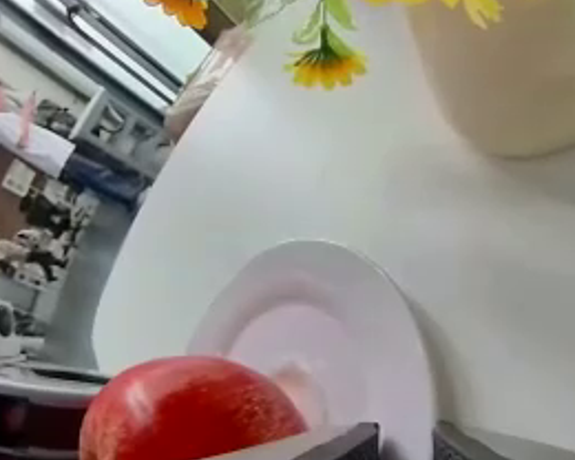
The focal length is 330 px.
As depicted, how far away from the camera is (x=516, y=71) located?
0.274 ft

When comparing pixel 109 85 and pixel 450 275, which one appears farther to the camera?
pixel 109 85

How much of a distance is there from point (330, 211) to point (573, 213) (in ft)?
0.38

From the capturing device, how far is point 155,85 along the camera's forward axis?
216.5 cm

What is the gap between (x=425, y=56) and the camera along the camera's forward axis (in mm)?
111

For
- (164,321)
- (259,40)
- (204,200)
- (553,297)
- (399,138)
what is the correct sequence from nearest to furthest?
(553,297), (399,138), (164,321), (204,200), (259,40)

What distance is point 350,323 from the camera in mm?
126

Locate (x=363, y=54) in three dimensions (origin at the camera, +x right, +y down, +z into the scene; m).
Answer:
(0.050, -0.132, 0.232)

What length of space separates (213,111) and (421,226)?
0.32m

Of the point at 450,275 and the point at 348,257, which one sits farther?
the point at 348,257

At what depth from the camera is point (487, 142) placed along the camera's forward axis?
114mm

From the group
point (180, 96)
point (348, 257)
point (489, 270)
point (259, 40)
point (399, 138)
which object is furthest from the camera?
point (180, 96)

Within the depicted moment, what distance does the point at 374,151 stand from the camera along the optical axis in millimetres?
173

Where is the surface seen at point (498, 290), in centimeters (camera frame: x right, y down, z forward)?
(7.1, 2.0, 9.7)

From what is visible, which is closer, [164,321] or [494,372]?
[494,372]

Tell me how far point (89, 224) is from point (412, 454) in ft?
12.72

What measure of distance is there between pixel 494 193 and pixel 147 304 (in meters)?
0.28

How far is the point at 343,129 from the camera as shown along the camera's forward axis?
200mm

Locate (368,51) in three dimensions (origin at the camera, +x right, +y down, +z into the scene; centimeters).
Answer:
(5.2, -13.2, 22.9)

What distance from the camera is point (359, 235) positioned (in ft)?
0.50

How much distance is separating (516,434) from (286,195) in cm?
17.3

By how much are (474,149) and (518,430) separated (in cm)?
11.5

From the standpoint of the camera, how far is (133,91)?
8.439 ft
